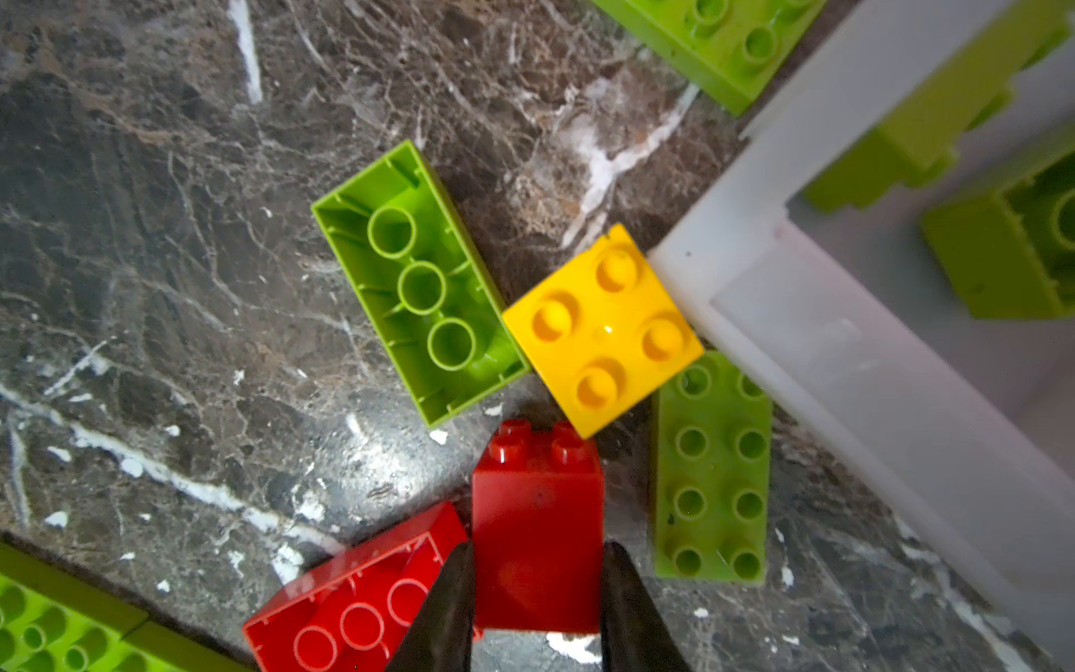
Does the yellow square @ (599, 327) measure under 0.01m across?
Nope
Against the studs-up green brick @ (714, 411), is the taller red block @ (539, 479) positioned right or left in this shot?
left
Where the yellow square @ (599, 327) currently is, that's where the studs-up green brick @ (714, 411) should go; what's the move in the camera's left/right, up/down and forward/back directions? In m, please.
left: 0.038, then up: 0.021, then back: 0.028
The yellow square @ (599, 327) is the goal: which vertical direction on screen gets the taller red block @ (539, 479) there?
up
